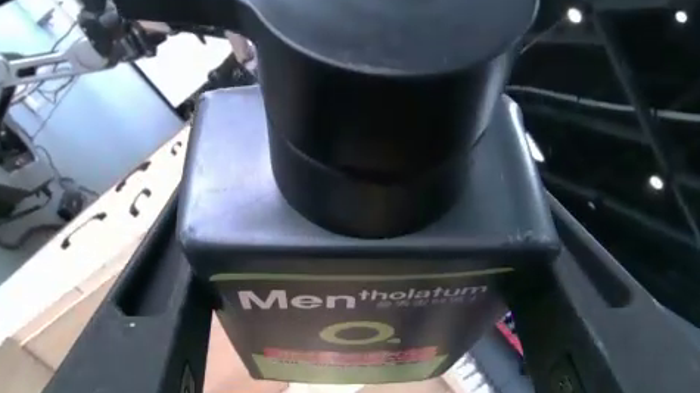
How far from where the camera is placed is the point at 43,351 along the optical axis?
0.637 meters

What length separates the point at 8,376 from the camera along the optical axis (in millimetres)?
589

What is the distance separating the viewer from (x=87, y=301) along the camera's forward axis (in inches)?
24.85

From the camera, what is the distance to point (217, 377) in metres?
0.694
